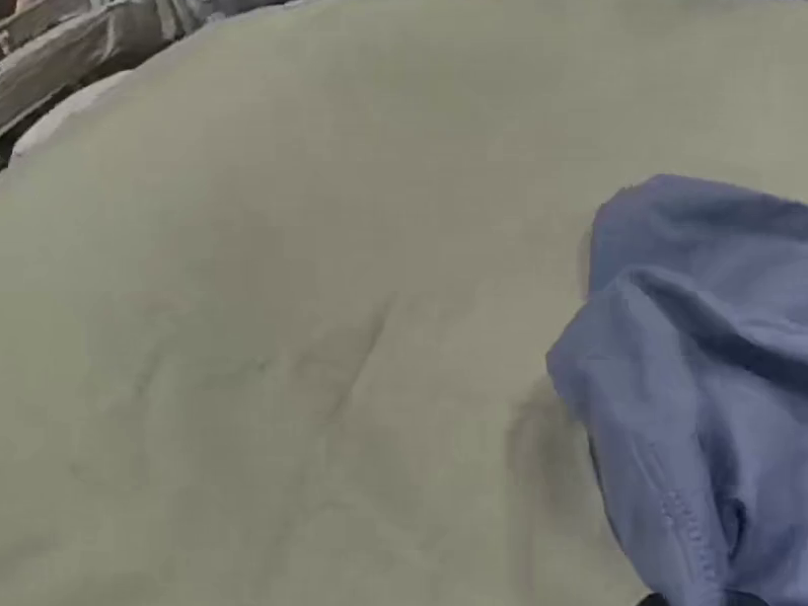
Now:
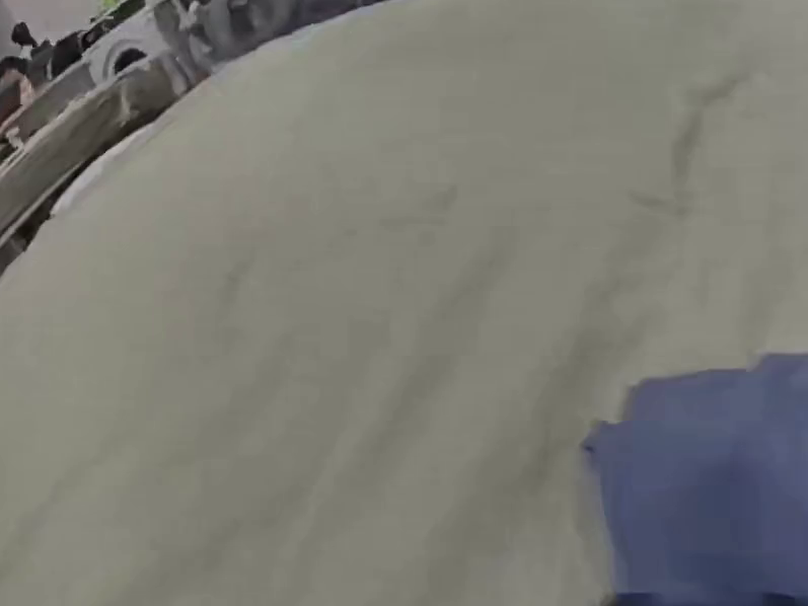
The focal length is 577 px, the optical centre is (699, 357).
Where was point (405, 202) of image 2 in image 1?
[328, 302]
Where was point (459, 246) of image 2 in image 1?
[373, 389]
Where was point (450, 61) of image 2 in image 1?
[419, 96]
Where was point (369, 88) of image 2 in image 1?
[330, 111]
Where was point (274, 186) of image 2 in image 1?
[208, 226]
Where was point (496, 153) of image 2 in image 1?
[434, 255]
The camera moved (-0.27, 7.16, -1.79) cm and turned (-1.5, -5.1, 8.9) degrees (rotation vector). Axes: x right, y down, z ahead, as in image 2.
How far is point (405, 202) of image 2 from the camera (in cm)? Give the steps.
Same point in image 1: (328, 302)
Lens distortion: too large to triangulate
Depth ≈ 26.0 cm
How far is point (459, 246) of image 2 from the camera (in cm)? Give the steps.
Same point in image 1: (373, 389)
Lens distortion: too large to triangulate
Depth ≈ 22.7 cm
